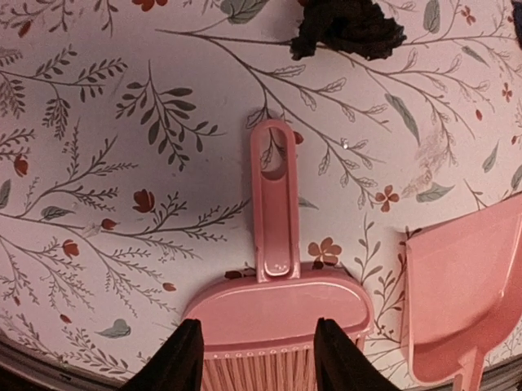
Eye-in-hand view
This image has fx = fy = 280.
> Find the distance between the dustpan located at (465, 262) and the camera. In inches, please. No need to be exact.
About 6 in
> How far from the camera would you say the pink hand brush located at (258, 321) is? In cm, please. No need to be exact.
About 15 cm
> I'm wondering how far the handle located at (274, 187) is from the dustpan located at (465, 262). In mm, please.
About 156 mm
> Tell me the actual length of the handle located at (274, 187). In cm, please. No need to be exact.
About 8 cm
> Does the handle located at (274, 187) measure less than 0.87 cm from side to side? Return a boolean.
False
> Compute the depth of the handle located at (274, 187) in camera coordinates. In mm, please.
About 132 mm
